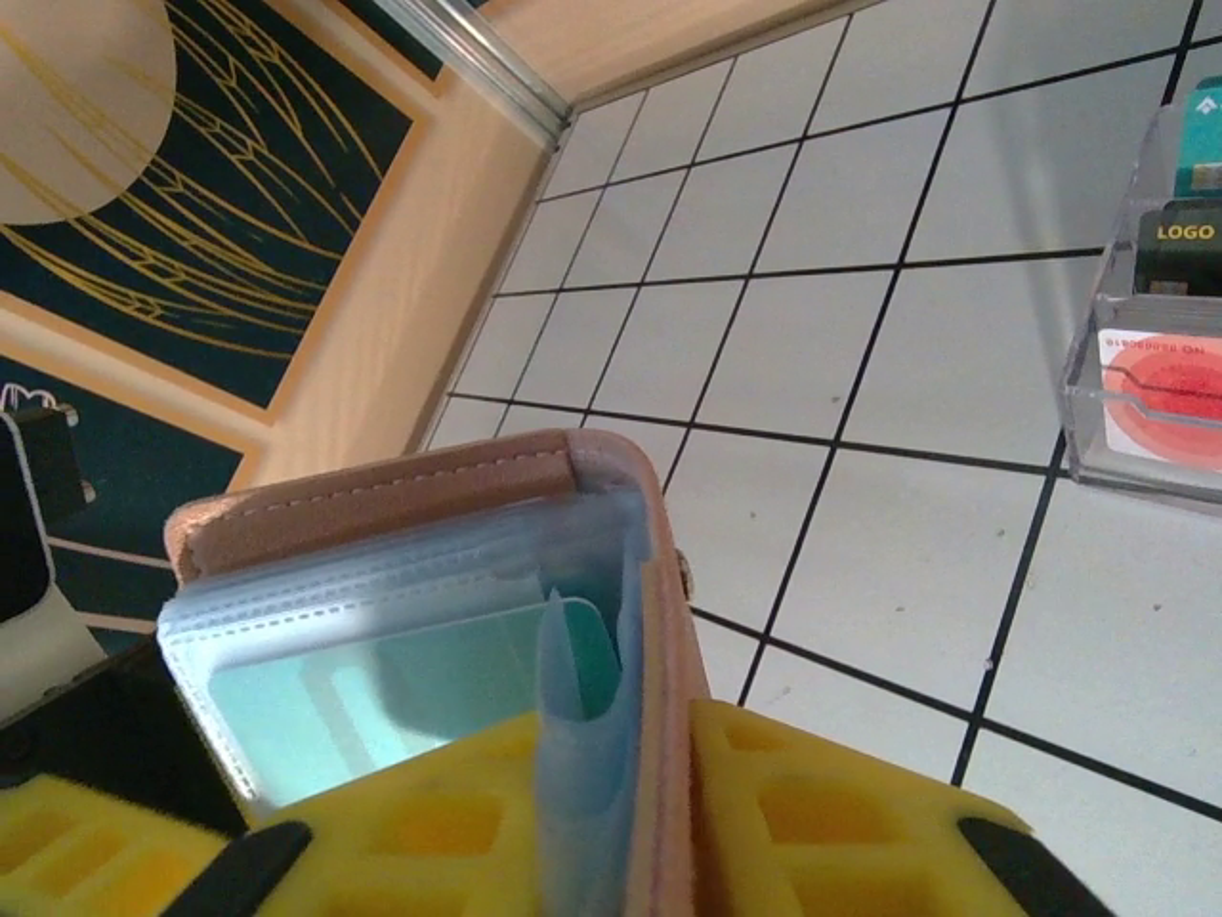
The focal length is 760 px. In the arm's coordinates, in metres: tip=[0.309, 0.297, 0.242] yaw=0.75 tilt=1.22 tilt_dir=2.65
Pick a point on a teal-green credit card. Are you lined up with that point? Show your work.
Teal-green credit card: at (421, 677)
Spot straight below the gripper: (1124, 899)
Offset right in the picture: about -0.018 m
Offset up in the picture: about 0.009 m
Picture right, in the arm's axes = (cos(yaw), sin(yaw)) = (cos(0.75), sin(0.75)) = (0.732, 0.682)
Picture up, in the arm's axes = (-sin(yaw), cos(yaw)) = (-0.682, 0.732)
Move = offset right * picture right + offset up * picture up = -0.018 * (0.732, 0.682) + 0.009 * (-0.682, 0.732) = (-0.019, -0.006) m
Target = tip + move = (0.309, 0.297) + (-0.019, -0.006) = (0.290, 0.291) m
Length of the move = sqrt((-0.019)^2 + (-0.006)^2) = 0.01992 m
Lined up (within 0.02 m)? 0.01992 < 0.02, so yes
